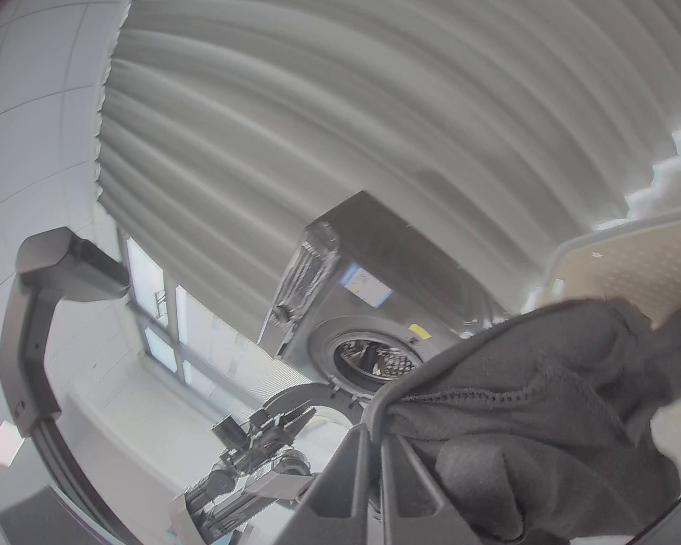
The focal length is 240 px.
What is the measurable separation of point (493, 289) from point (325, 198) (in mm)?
762

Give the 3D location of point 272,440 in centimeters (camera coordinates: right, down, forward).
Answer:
(-14.9, 33.3, 40.2)

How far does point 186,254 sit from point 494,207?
1613 millimetres

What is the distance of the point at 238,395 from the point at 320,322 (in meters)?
2.680

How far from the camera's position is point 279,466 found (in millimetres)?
386

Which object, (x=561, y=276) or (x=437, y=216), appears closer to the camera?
(x=561, y=276)

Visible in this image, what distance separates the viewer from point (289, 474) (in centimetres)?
37.6

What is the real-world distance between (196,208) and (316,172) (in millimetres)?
728

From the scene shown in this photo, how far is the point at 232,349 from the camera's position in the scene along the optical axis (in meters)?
2.392

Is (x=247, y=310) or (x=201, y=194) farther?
(x=247, y=310)

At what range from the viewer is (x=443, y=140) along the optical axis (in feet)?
2.405

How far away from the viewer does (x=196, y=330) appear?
2396 millimetres

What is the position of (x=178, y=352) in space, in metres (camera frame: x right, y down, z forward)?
(-2.055, 0.926, 2.567)

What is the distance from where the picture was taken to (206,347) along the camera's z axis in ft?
8.259

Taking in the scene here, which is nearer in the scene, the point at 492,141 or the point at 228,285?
the point at 492,141

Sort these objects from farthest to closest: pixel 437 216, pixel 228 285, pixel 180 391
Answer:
pixel 180 391 → pixel 228 285 → pixel 437 216

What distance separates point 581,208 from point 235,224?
1502 millimetres

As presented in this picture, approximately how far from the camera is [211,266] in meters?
1.322

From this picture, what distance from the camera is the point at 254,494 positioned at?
1.140ft

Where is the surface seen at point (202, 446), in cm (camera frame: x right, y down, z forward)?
(-214.7, 245.7, 269.8)

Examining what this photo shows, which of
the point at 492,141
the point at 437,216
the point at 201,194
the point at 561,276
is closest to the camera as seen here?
the point at 561,276

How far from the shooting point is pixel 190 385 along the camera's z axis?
316.5cm

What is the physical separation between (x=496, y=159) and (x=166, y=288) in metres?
2.715
